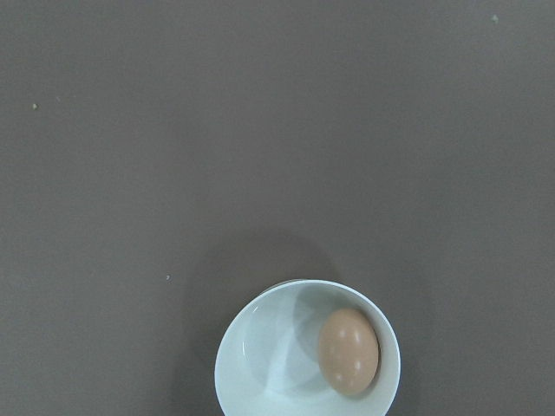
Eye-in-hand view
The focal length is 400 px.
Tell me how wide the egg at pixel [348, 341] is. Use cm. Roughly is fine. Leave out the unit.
4
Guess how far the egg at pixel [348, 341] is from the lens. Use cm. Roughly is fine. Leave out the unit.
28
